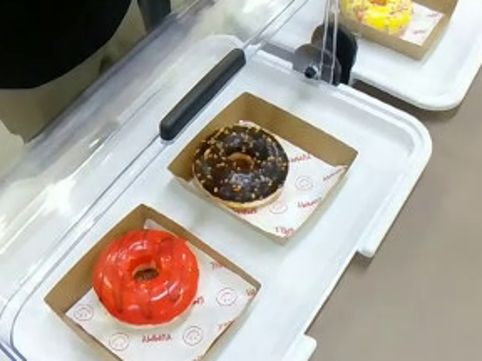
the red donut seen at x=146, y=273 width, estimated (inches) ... 4
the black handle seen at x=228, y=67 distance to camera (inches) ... 16
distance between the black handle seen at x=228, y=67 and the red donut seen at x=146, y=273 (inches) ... 8
